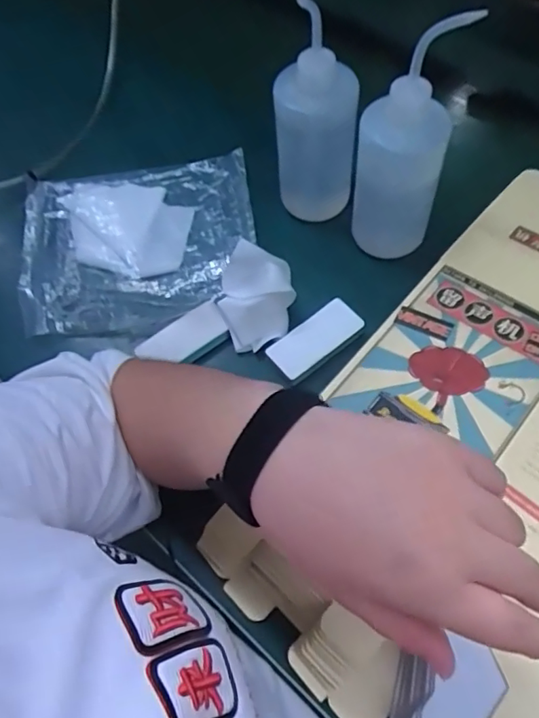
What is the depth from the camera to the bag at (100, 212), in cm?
57.7
